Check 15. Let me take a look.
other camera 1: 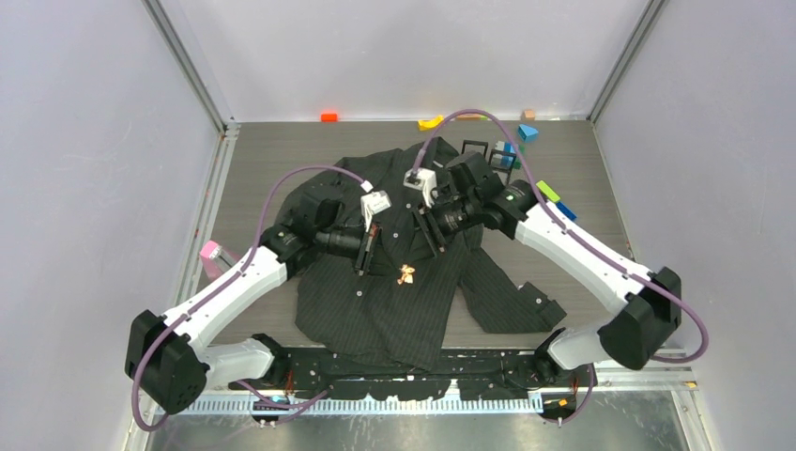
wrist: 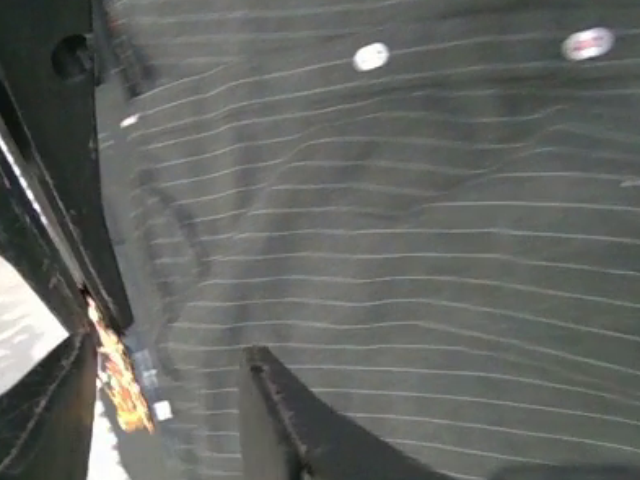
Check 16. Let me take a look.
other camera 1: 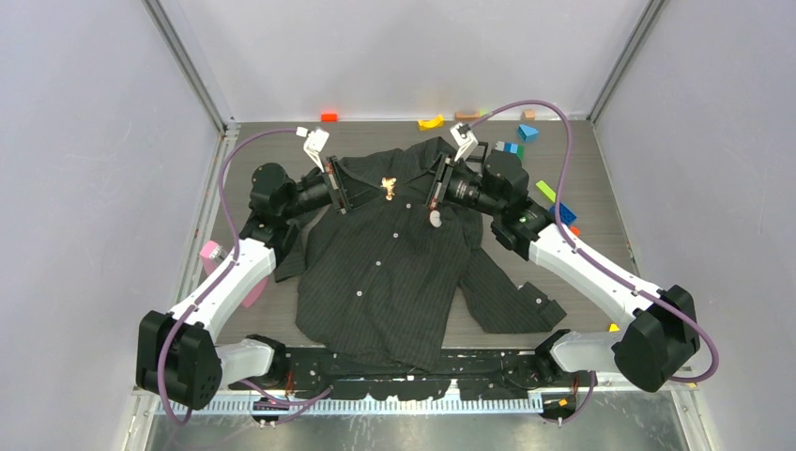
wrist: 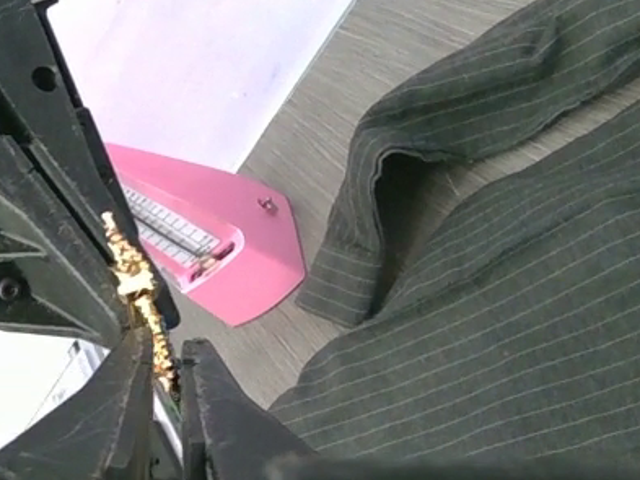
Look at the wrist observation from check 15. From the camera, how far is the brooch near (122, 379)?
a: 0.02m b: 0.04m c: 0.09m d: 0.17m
d
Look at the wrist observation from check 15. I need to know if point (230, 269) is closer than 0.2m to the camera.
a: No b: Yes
a
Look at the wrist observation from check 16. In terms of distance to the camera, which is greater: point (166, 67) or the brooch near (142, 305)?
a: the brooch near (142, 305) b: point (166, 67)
b
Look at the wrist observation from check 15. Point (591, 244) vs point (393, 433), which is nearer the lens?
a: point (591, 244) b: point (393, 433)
a
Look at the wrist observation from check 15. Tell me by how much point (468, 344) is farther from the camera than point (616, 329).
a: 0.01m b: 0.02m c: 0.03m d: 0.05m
d
